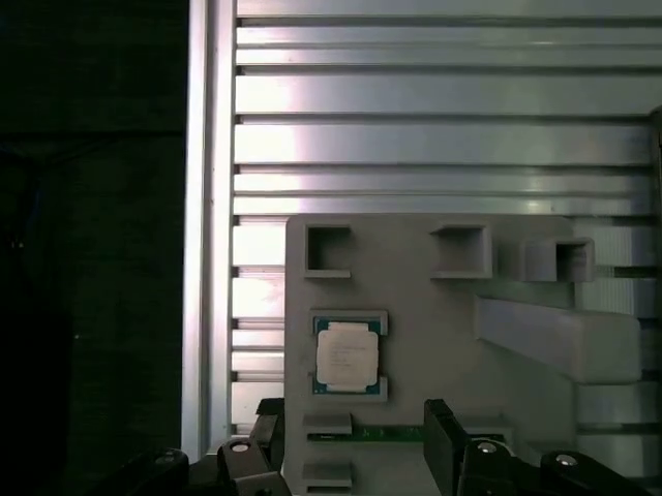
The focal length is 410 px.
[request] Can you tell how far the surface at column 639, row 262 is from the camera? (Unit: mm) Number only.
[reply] 313
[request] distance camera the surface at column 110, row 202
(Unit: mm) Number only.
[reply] 1172
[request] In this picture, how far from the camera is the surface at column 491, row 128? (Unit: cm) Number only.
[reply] 32.0
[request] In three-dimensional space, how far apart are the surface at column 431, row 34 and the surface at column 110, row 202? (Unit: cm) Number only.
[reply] 110.7
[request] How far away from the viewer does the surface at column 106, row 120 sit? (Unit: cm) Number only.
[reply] 118.1
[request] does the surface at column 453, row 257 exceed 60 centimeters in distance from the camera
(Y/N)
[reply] N
